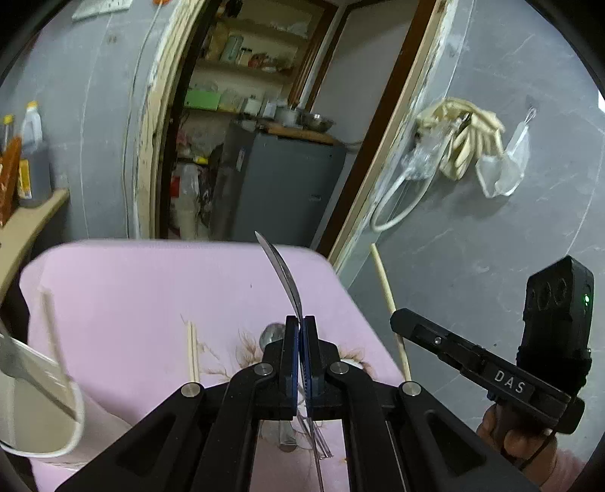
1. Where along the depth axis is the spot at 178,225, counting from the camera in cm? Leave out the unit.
142.5
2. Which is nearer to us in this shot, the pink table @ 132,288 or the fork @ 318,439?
fork
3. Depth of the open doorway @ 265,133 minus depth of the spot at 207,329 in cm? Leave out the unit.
60.0
